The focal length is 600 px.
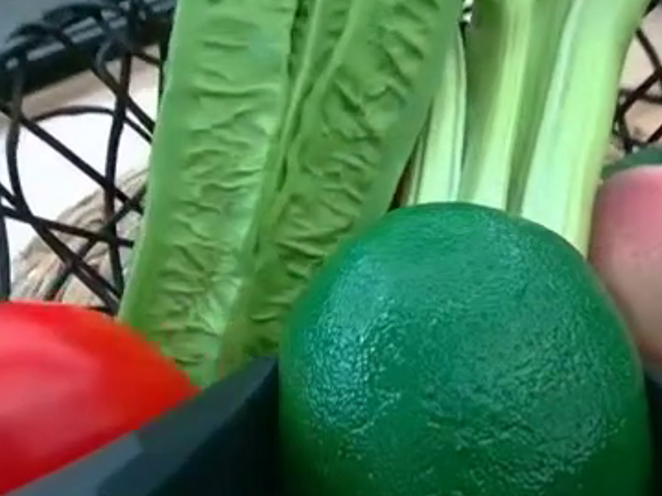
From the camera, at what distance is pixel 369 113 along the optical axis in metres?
0.146

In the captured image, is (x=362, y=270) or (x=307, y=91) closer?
(x=362, y=270)

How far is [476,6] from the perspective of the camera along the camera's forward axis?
16.3 cm

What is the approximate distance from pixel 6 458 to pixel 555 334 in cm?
8.7

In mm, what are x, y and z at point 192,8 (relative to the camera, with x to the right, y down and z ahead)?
(-31, -54, 142)

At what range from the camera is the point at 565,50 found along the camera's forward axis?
0.158 metres

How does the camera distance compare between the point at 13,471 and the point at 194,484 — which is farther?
the point at 13,471

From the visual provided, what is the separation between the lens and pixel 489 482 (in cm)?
7.5

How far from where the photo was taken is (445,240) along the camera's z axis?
9.3cm

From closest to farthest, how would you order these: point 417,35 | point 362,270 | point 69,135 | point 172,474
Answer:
1. point 172,474
2. point 362,270
3. point 417,35
4. point 69,135

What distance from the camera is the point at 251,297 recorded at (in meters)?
0.146

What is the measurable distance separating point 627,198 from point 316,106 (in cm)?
8.2

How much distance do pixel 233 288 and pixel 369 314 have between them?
63 mm

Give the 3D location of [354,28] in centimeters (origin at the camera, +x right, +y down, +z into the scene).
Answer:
(0.6, -5.1, 14.3)

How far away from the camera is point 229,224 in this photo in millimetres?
145

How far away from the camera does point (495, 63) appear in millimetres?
158

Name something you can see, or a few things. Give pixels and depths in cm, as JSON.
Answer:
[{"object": "green lime", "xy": [461, 406], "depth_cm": 7.8}, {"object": "long green vegetable", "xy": [288, 111], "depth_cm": 14.5}]

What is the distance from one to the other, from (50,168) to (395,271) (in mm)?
286
